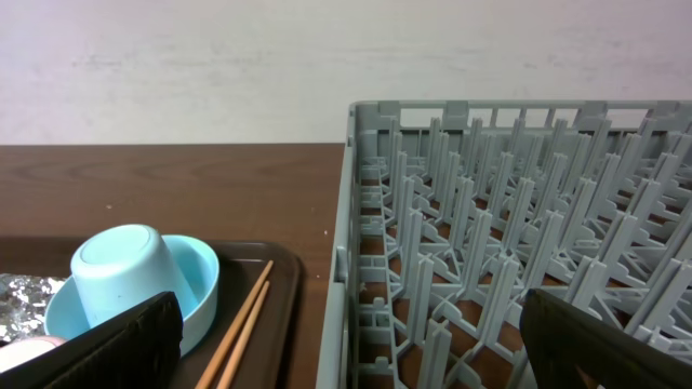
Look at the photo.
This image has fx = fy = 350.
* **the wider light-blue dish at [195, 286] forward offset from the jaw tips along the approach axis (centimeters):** 17
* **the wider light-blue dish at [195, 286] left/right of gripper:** left
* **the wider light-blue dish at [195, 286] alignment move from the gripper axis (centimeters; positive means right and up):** -13, -13
